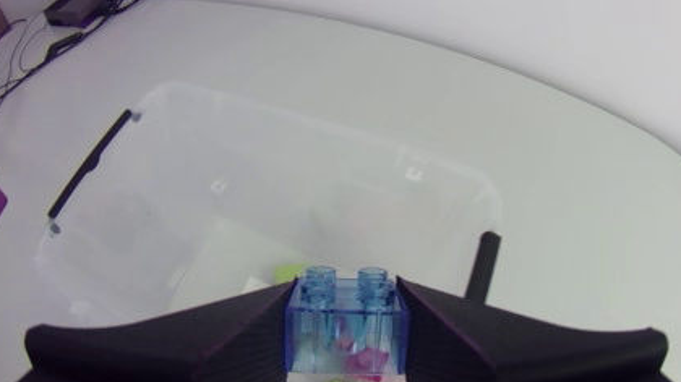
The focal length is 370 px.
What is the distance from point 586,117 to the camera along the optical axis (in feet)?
1.559

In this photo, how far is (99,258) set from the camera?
0.255m

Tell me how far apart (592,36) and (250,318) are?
56.9 cm

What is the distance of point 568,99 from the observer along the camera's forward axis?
0.496 meters

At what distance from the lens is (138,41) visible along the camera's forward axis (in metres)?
0.623

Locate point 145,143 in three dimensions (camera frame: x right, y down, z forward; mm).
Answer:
(-163, -40, 276)

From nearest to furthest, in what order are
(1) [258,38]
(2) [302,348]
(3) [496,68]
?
1. (2) [302,348]
2. (3) [496,68]
3. (1) [258,38]

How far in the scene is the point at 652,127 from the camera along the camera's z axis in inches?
18.07

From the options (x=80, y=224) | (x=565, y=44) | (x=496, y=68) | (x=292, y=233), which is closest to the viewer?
(x=80, y=224)

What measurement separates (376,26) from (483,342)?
0.623m

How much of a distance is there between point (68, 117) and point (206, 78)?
282mm

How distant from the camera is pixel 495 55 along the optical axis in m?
0.532

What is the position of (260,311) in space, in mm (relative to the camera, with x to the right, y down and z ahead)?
(-16, 25, 71)

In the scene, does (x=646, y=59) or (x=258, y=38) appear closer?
(x=646, y=59)

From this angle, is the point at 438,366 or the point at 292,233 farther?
the point at 292,233

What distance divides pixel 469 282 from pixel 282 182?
0.590ft

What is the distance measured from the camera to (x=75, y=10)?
2.167ft

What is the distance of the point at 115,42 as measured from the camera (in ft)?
2.080

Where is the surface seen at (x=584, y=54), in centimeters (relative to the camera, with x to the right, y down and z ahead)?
(36.6, -20.8, 44.0)

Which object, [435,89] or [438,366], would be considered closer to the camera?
[438,366]

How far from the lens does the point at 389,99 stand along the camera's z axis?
0.496m

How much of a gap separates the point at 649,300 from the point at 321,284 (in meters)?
0.458

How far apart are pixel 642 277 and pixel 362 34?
56.1cm
